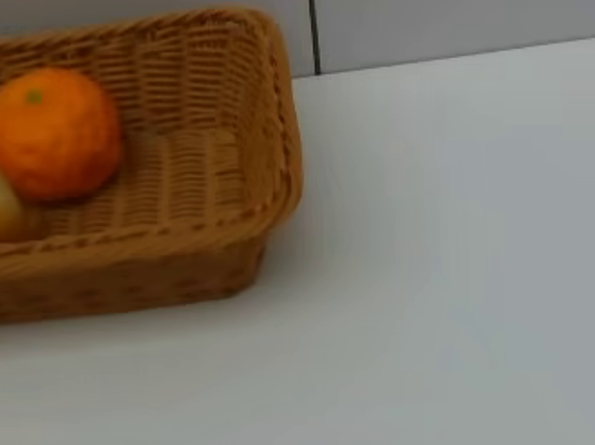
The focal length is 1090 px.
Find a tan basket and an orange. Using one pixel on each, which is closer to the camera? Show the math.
Tan basket: at (174, 234), depth ≈ 48.5 cm
Orange: at (49, 134), depth ≈ 56.3 cm
Compare the depths: 48.5 < 56.3
Closer: tan basket
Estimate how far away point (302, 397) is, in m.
0.499
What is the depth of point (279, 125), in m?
0.527
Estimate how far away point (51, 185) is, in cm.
57.4
